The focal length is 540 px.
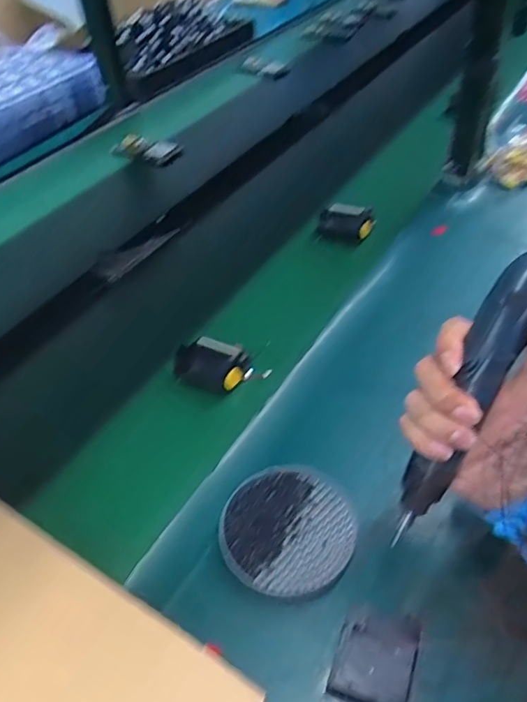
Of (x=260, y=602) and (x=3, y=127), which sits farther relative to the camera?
(x=3, y=127)

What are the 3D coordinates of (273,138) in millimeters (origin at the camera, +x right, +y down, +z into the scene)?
(24, -428, 1149)

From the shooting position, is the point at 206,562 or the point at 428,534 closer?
the point at 206,562

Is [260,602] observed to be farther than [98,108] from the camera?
No

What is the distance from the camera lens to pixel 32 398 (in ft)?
2.299

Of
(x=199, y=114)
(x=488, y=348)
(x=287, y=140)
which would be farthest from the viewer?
(x=199, y=114)

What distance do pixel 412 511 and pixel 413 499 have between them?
0.033 ft

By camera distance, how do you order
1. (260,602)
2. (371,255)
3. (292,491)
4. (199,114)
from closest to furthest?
(260,602) < (292,491) < (371,255) < (199,114)

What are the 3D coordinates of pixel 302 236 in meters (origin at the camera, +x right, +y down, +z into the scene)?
(0.058, -0.163, 0.802)

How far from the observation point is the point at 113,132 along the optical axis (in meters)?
1.071

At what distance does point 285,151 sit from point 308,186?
100 mm

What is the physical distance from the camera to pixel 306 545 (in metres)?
0.445

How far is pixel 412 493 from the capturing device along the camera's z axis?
1.213ft

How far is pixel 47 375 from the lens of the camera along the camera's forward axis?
0.703 meters

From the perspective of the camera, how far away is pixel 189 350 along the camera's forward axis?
0.620 meters

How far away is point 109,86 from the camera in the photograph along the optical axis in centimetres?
111.4

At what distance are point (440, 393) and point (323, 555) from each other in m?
0.190

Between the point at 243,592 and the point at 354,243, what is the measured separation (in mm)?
510

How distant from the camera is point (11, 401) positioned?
70.1 cm

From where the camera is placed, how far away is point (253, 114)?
143.3 centimetres

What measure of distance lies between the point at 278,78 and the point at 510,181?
2.582ft

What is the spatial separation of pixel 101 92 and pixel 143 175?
0.681 ft

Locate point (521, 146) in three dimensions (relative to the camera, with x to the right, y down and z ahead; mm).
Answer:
(385, -302, 818)
